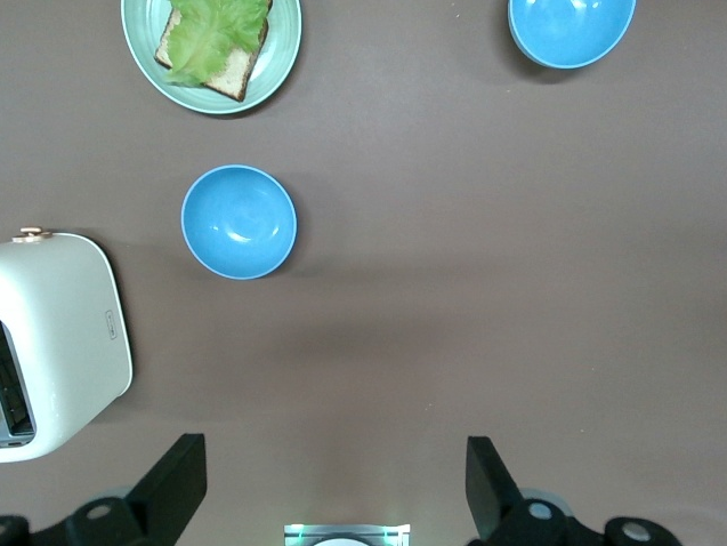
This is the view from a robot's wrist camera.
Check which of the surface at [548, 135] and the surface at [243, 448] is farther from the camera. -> The farther one is the surface at [243, 448].
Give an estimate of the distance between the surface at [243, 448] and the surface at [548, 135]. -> That's roughly 0.599m.
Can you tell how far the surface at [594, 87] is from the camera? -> That's 0.532m.
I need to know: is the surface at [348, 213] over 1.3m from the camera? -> Nope.
